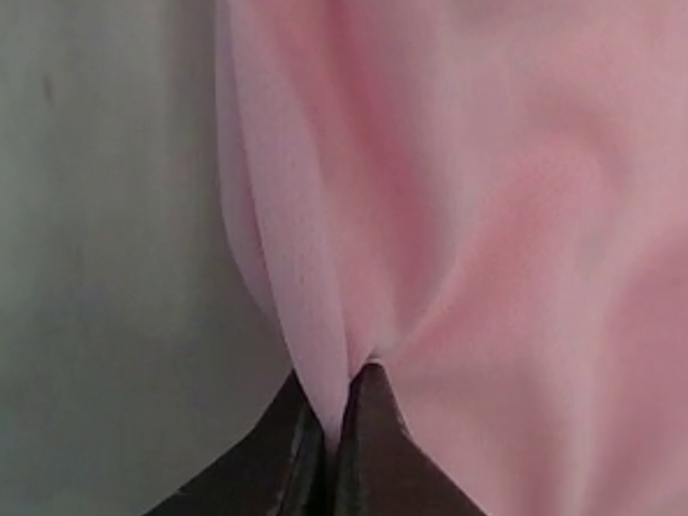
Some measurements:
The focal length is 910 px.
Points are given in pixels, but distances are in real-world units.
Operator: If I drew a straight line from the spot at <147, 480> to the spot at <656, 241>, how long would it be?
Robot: ~10.4 centimetres.
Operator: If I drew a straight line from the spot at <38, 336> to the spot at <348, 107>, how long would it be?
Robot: ~6.0 centimetres.
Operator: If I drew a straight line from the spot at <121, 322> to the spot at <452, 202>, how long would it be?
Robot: ~5.7 centimetres.
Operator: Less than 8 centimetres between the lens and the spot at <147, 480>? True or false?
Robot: False.
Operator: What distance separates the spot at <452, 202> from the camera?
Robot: ~14.2 centimetres.
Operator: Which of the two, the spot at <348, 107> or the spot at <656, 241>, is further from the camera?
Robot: The spot at <656, 241>.
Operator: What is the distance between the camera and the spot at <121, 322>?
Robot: ~14.9 centimetres.
